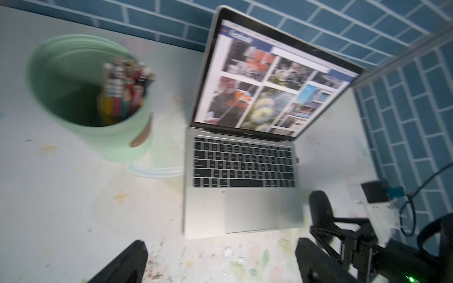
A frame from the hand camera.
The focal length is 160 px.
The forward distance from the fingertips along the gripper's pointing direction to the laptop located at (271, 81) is 243 mm.
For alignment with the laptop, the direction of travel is right.
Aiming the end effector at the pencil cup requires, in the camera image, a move up.
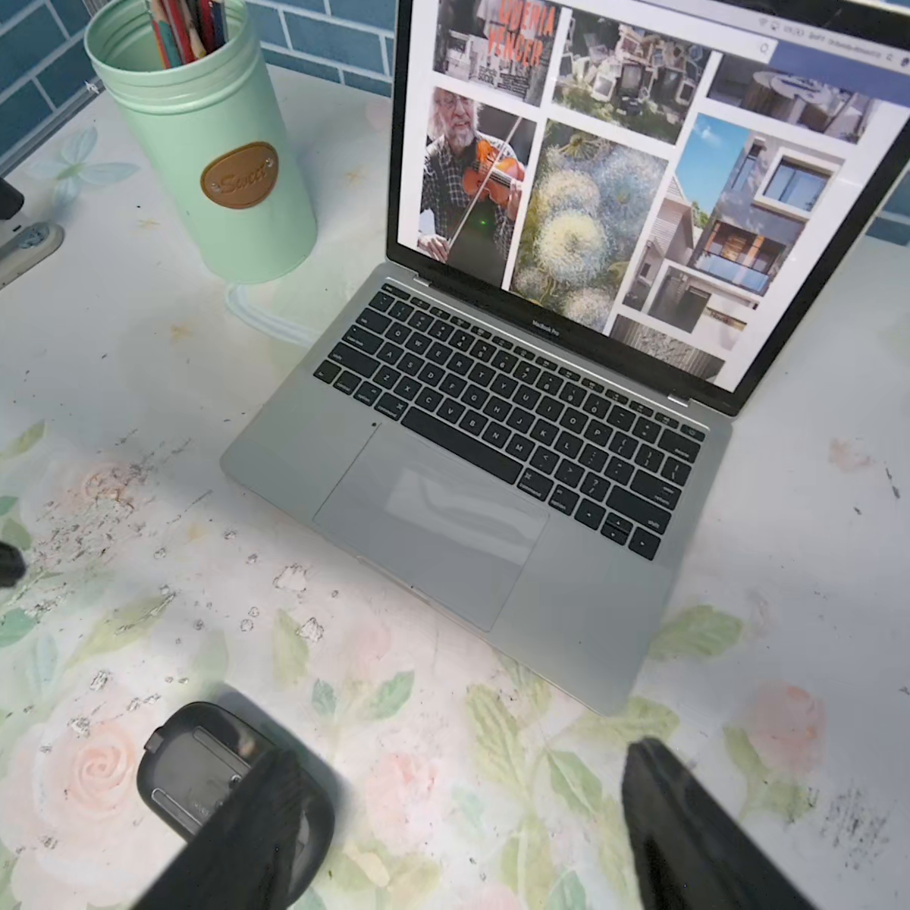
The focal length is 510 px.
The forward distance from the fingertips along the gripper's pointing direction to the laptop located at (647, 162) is 293 mm.
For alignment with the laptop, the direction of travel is right.
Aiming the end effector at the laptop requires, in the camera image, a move up.
